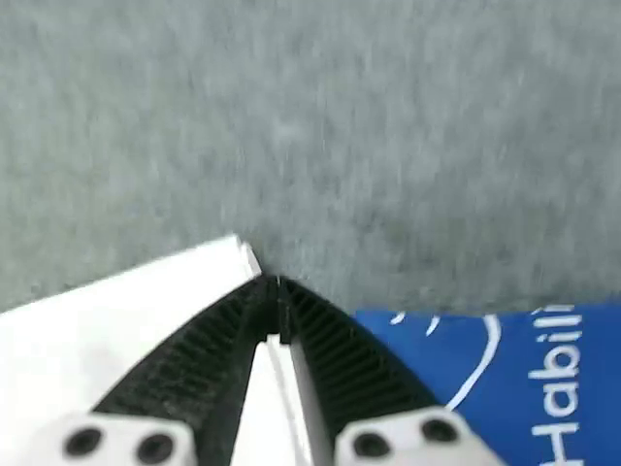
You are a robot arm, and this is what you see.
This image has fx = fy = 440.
Work out whether the white shirt at (98, 335) or the point at (328, 447) is the more distant one.
(a) the white shirt at (98, 335) (b) the point at (328, 447)
a
Ranking the point at (523, 106) and the point at (81, 448) by distance from the camera, which comes out farther?
(a) the point at (81, 448) (b) the point at (523, 106)
b
Guess how far the point at (470, 402) is from the lens.
(a) 6.8 inches (b) 4.2 inches
a
Find the distance between the point at (84, 249) and the camera.
(a) 7.8 inches (b) 5.1 inches
a
